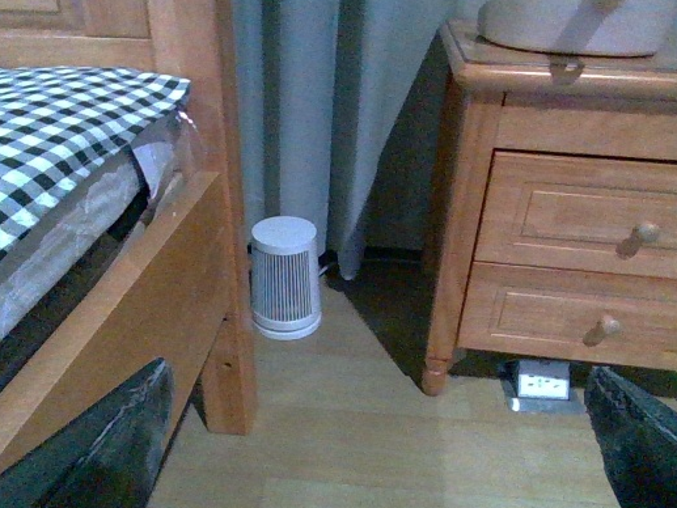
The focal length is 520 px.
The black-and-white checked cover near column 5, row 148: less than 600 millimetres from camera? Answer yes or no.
yes
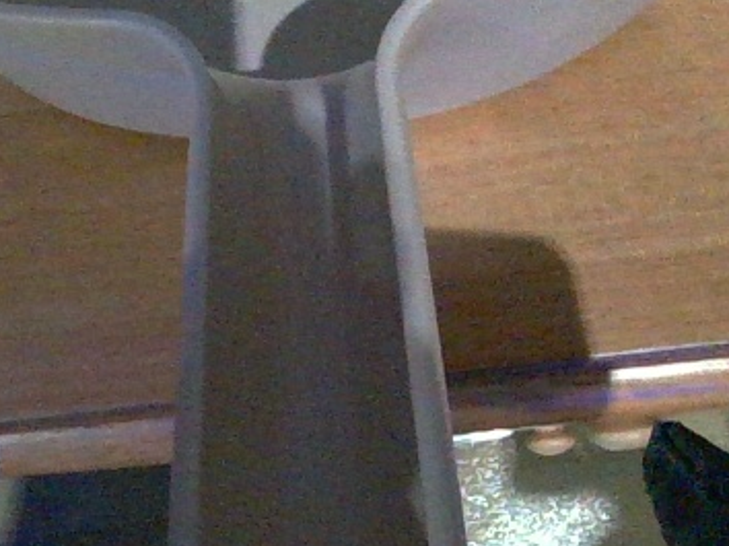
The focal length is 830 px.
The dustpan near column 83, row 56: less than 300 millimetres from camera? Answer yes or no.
yes
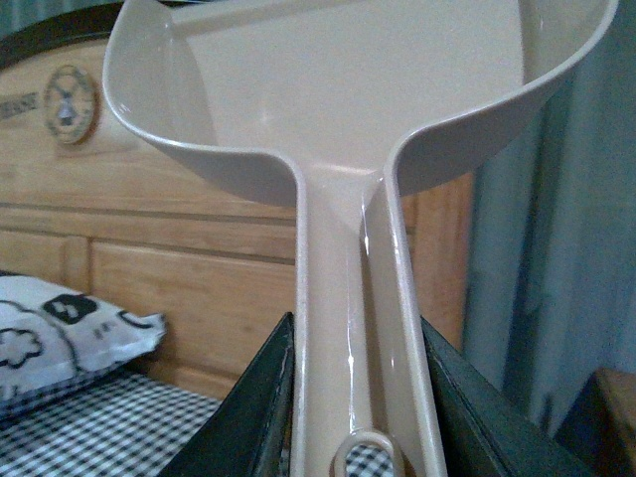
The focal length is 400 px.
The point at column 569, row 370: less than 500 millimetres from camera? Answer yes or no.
no
